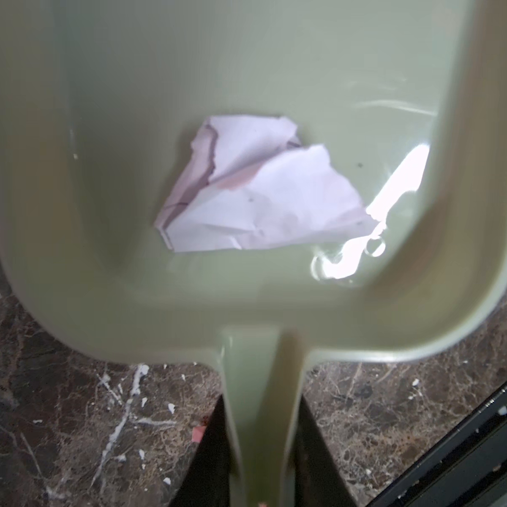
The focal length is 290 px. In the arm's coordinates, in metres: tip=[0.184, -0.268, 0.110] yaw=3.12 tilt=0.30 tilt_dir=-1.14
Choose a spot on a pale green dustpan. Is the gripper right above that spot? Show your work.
Pale green dustpan: pixel (397, 80)
Where the gripper would land: (259, 409)
Offset right in the image ≈ 0.036 m
Offset up in the image ≈ 0.093 m
Image right, in the arm's axes = (cos(yaw), sin(yaw)) = (cos(3.12), sin(3.12)) = (-1.000, 0.022)
Image up, in the arm's axes = (-sin(yaw), cos(yaw)) = (-0.022, -1.000)
Move = offset right × image right + offset up × image up = 0.036 × (-1.000, 0.022) + 0.093 × (-0.022, -1.000) = (-0.038, -0.092) m
Goal = tip + move = (0.184, -0.268) + (-0.038, -0.092) = (0.146, -0.360) m
Length of the move = √((-0.038)² + (-0.092)²) = 0.100 m
Lined up (within 0.02 m)? 0.100 ≥ 0.02, so no
